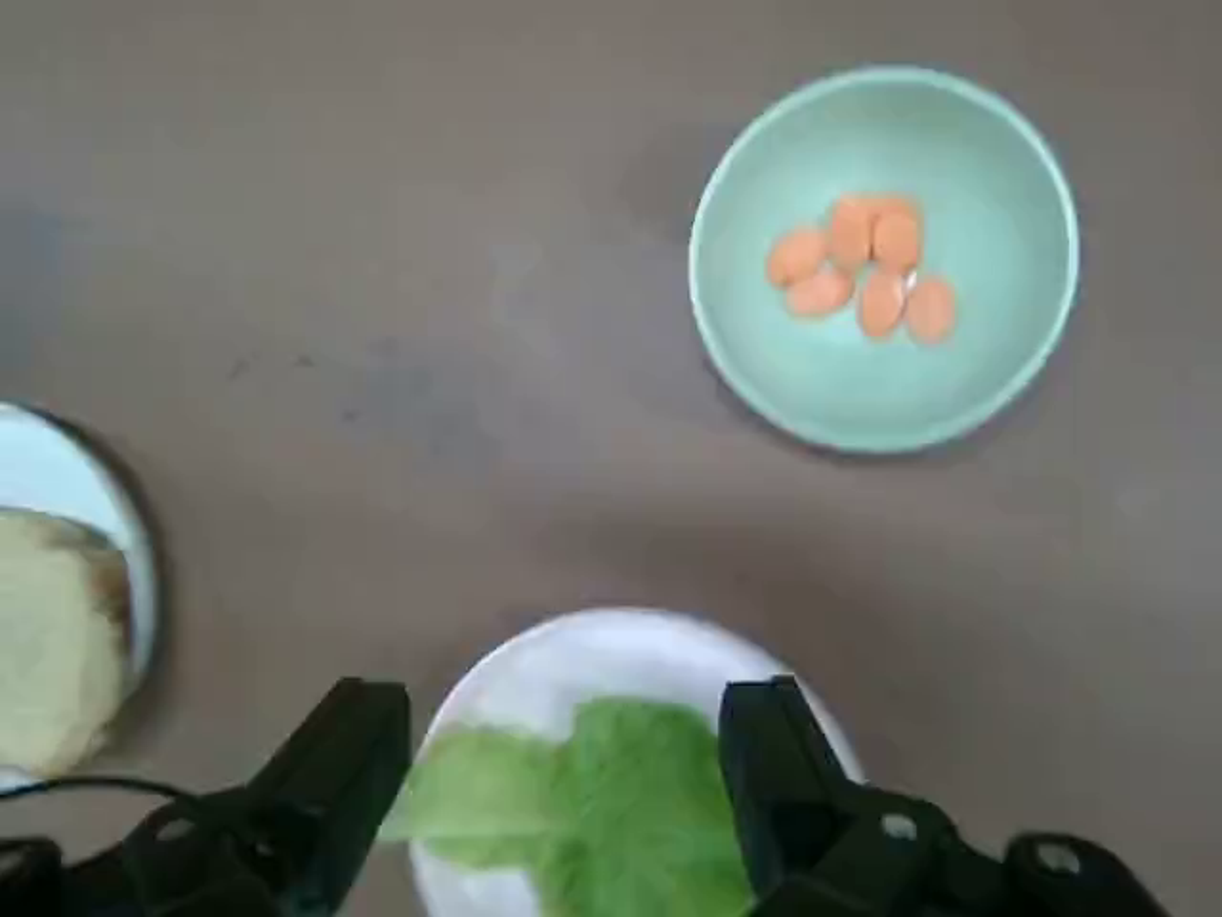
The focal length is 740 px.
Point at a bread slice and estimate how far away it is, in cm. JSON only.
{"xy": [62, 572], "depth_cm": 31.1}
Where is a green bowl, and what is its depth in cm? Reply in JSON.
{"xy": [913, 132], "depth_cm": 26.4}
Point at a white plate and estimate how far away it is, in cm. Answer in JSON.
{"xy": [579, 658], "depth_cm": 30.1}
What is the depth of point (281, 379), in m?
0.331
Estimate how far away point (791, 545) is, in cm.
30.0
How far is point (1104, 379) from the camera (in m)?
0.280
